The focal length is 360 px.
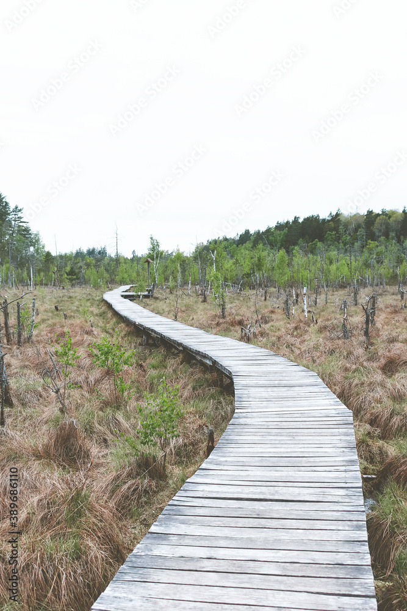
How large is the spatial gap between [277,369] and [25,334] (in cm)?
859

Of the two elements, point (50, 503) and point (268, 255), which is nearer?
point (50, 503)

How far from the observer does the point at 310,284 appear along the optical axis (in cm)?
4081

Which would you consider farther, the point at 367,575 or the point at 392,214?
the point at 392,214

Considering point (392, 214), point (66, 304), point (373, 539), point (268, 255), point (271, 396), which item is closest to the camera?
point (373, 539)

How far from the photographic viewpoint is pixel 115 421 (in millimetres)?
5898

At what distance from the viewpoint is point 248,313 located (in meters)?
18.2

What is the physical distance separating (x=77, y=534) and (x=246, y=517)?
161 cm

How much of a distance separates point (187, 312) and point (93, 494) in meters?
16.0

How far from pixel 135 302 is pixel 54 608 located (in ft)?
75.6

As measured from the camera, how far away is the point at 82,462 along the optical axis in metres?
4.71

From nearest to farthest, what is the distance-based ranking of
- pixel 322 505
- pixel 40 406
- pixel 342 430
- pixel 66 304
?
pixel 322 505 < pixel 342 430 < pixel 40 406 < pixel 66 304

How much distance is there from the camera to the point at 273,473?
10.2 feet

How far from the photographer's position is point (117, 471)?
425 cm

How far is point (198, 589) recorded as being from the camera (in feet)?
6.15

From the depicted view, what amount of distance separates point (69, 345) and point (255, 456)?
443 cm

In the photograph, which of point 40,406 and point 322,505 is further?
point 40,406

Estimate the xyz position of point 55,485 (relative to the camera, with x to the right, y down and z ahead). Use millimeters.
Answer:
(-1572, 1913, 3779)

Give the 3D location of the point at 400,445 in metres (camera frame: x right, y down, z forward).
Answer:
(2.61, 1.85, 4.71)

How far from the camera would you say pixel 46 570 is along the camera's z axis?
277 cm

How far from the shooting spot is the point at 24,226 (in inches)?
1895

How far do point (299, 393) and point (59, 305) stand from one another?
1968cm

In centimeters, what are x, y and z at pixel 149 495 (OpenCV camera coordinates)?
(-62, 218, 407)
